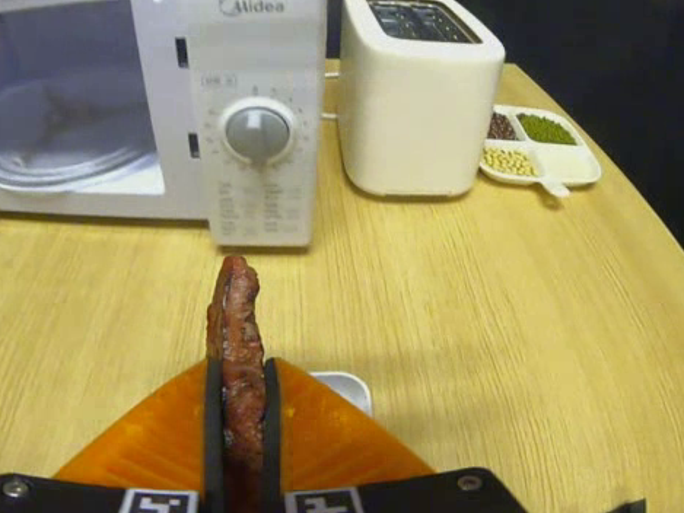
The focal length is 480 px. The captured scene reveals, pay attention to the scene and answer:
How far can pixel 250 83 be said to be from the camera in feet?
0.86

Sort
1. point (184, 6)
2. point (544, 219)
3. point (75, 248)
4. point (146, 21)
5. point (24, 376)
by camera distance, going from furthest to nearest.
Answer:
point (544, 219), point (75, 248), point (24, 376), point (146, 21), point (184, 6)

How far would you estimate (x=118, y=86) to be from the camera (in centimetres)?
46.6

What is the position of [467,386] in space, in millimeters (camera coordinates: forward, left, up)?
(316, -90, -106)

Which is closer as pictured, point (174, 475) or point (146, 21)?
point (174, 475)

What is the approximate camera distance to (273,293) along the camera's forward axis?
363 millimetres

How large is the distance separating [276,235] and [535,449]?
10.66 inches

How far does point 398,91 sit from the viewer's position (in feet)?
1.17

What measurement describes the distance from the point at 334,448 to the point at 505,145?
0.47 meters

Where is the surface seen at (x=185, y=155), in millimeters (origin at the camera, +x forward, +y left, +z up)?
(339, 117, 87)

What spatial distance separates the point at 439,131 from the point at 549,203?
16.1cm

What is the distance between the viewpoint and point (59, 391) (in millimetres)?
276

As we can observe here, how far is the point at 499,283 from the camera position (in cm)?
38.3

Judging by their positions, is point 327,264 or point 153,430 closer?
point 153,430

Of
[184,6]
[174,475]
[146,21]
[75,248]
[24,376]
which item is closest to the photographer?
[174,475]

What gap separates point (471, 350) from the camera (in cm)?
33.7

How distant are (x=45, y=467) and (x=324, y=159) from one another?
40.8cm

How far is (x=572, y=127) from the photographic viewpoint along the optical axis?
540 millimetres

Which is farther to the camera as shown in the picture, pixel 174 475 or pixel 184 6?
pixel 184 6

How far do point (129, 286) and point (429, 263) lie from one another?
24.4cm

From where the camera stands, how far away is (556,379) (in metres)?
0.32

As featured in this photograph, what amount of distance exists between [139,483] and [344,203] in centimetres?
38.0

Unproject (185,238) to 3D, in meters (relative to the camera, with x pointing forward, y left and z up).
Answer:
(0.389, 0.131, 0.016)
